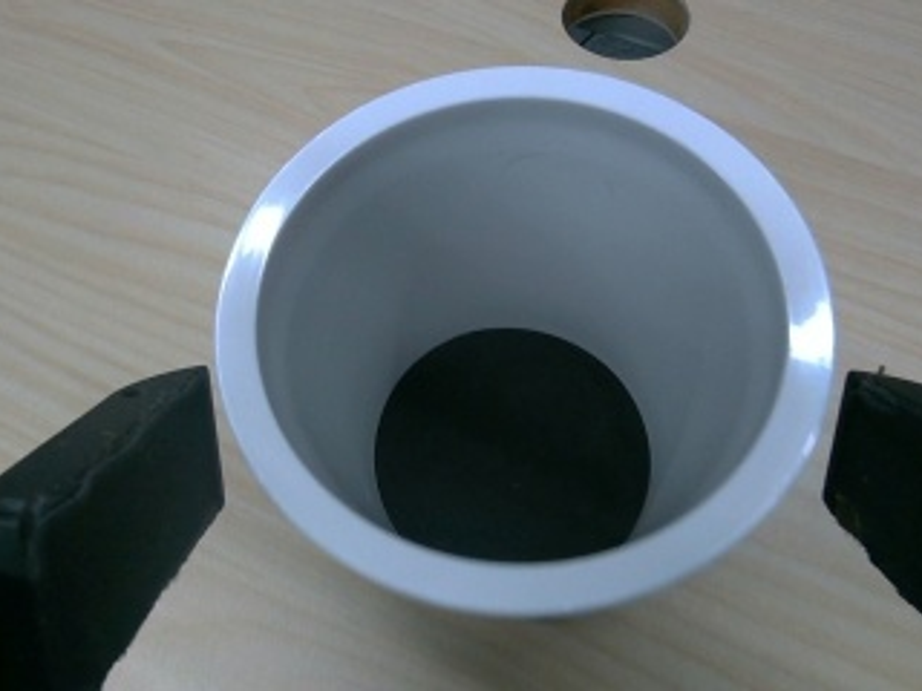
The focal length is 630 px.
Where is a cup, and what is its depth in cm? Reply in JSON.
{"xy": [522, 332], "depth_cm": 18.7}
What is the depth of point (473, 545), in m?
0.165
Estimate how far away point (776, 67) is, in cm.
23.5
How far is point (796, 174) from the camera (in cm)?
21.3
